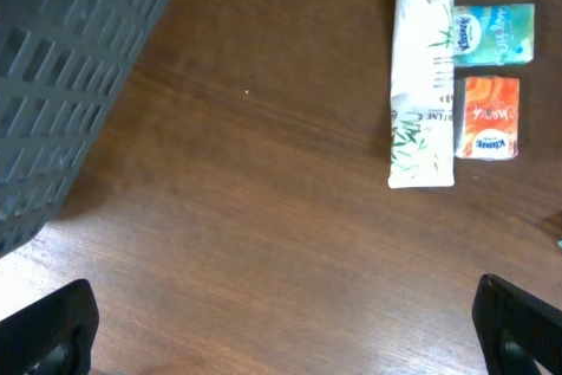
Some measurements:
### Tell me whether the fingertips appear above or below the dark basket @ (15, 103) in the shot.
below

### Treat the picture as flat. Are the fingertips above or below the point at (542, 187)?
below

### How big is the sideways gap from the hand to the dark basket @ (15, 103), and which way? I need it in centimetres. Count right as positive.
-16.0

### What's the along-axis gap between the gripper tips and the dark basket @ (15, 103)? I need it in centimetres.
14.5

